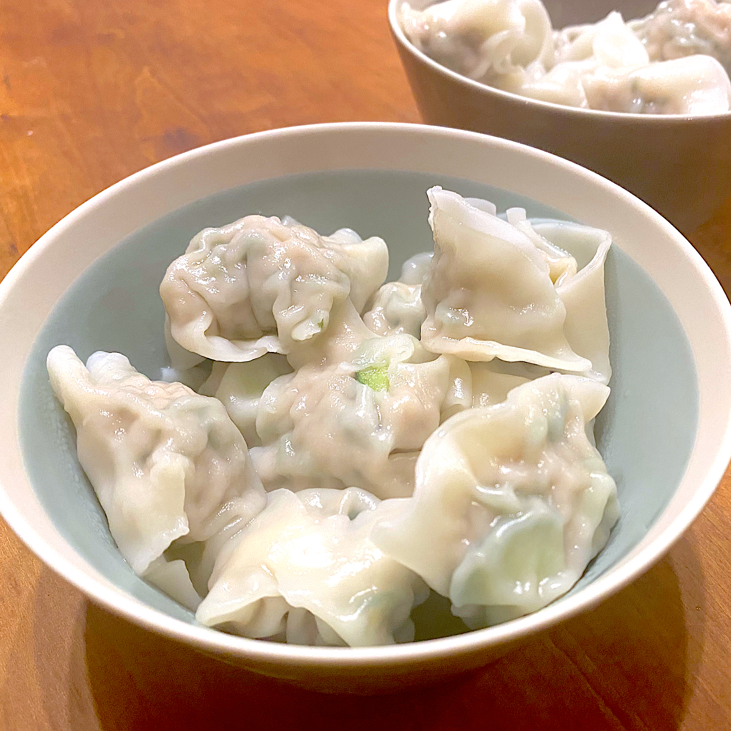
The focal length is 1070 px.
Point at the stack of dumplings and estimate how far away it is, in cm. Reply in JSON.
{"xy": [359, 424], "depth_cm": 22.5}
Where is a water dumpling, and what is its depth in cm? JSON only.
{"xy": [508, 501], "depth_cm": 20.3}
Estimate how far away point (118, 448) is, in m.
0.222
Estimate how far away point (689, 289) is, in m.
0.220
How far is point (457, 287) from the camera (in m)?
0.240
